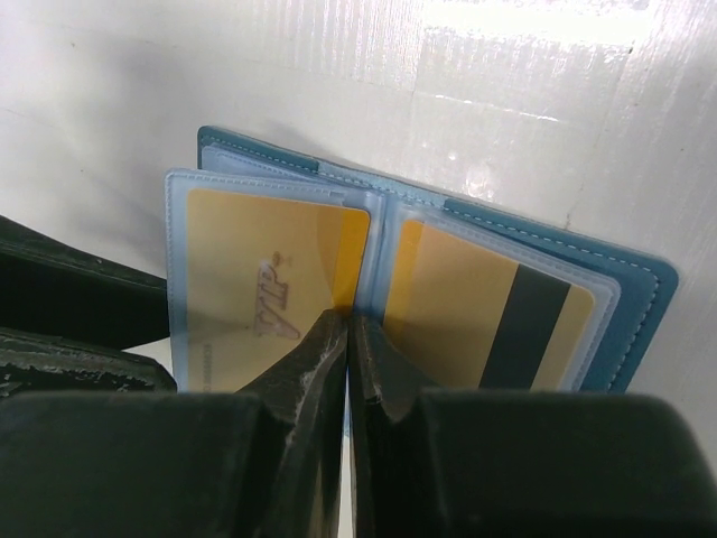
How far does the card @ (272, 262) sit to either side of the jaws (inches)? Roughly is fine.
Left 1 inch

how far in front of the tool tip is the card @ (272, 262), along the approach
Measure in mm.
About 10 millimeters

